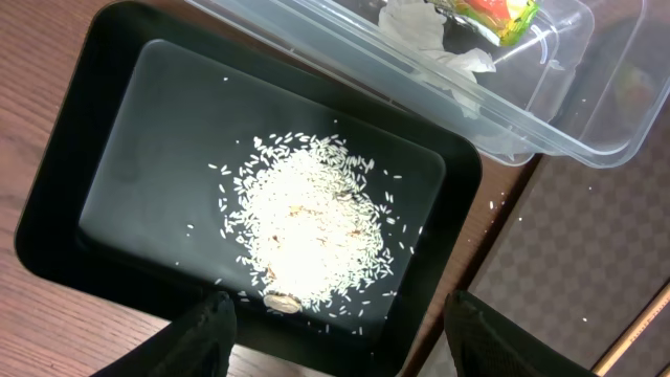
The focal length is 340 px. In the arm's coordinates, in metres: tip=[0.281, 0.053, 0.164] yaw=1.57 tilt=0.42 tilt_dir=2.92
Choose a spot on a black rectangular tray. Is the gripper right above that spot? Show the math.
Black rectangular tray: pixel (68, 260)
Going straight down, the gripper lands at: (314, 222)
Gap right in the image ≈ -0.175 m
Gap up in the image ≈ -0.025 m
Image right, in the arm's axes = (cos(yaw), sin(yaw)) = (cos(1.57), sin(1.57)) = (0.001, 1.000)
Image up, in the arm's axes = (-sin(yaw), cos(yaw)) = (-1.000, 0.001)
Move = gap right × image right + gap up × image up = -0.175 × (0.001, 1.000) + (-0.025) × (-1.000, 0.001) = (0.025, -0.175) m
New position = tip + move = (0.281, 0.053) + (0.025, -0.175) = (0.306, -0.122) m
Distance to move = √(0.025² + (-0.175)²) = 0.177 m
Lined up (within 0.02 m)? 0.177 ≥ 0.02, so no
